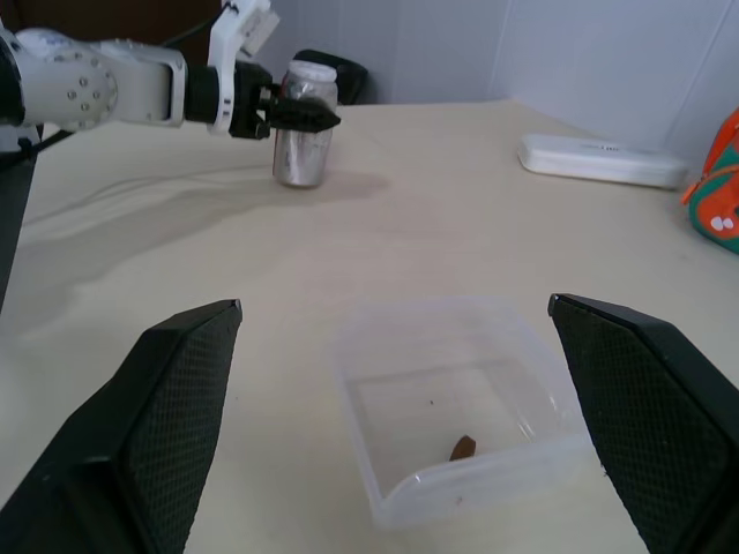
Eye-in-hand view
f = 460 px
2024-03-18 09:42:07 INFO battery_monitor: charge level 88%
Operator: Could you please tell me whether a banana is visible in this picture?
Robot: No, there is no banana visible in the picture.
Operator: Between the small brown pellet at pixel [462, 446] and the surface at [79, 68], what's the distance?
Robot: 0.345 m
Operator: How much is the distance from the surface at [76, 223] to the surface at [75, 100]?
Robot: 0.124 m
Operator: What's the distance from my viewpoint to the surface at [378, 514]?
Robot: 0.204 m
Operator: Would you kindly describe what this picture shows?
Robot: A pale tabletop is seen between two dark gripper fingers, with a clear plastic container holding a small brown item in front, and a robot arm beside a silvery cylindrical container, a white case and an orange and green item farther back.
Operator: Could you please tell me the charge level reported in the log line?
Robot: It is 88%.
